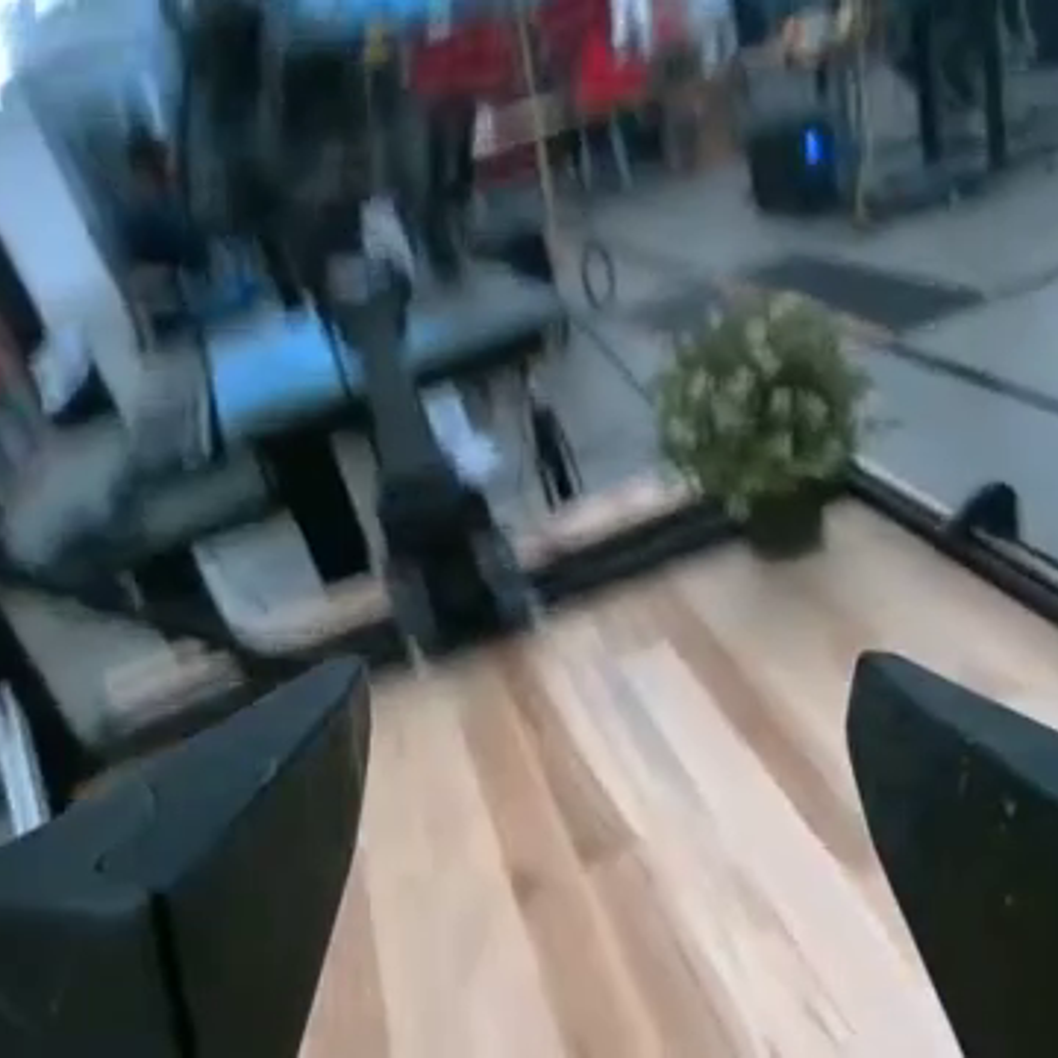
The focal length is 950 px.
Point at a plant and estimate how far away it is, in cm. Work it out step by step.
Position in the image: (762, 383)
Edges: (665, 454), (846, 355)
Size in the image = √((846 − 665)² + (454 − 355)²) = 206 px
Physical size ≈ 16.3 cm
Depth = focal length × physical size / size in the image = 950 × 16.3 / 206 = 75.2 cm
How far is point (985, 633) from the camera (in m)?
0.663
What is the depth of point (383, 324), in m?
0.828
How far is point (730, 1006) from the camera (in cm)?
47.1
